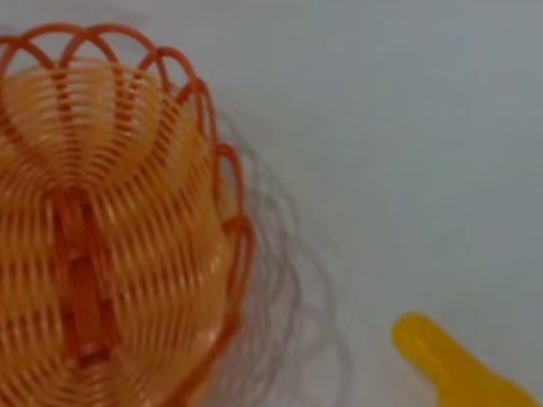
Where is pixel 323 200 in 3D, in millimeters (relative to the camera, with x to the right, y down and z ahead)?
(19, -1, 303)

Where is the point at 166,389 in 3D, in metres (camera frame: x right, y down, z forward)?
(-0.031, 0.056, 0.251)

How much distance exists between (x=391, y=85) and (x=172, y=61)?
0.329 ft

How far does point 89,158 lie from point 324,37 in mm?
118

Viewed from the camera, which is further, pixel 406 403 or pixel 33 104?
pixel 33 104

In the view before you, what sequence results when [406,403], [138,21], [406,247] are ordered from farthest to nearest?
1. [138,21]
2. [406,247]
3. [406,403]

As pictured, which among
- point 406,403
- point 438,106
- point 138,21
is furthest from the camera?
point 138,21

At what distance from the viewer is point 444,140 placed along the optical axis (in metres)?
0.312

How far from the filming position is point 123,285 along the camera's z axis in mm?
285

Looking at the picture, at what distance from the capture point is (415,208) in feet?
0.961

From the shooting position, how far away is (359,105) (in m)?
0.333

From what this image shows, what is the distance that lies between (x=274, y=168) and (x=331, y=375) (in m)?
0.093

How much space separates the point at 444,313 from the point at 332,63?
0.135 meters

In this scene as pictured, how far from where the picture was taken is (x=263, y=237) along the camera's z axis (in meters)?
0.297

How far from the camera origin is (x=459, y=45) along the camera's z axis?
0.347 meters

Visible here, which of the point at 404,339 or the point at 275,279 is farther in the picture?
the point at 275,279

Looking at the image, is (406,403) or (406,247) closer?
(406,403)

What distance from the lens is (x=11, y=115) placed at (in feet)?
1.069

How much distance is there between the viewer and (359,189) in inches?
11.94

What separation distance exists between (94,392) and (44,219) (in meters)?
0.077

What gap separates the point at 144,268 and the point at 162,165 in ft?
0.141

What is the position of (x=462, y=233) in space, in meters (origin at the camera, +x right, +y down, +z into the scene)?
(0.066, 0.010, 0.282)

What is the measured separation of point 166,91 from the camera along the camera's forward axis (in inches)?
12.11
